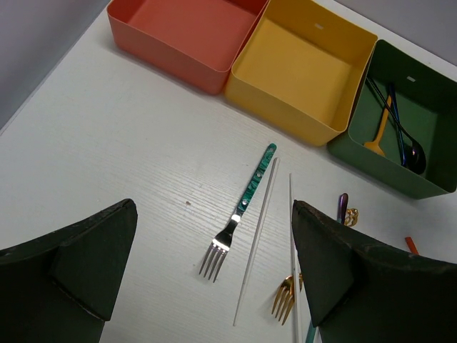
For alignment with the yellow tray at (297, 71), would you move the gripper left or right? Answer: right
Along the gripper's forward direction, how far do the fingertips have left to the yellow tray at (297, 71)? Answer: 355 mm
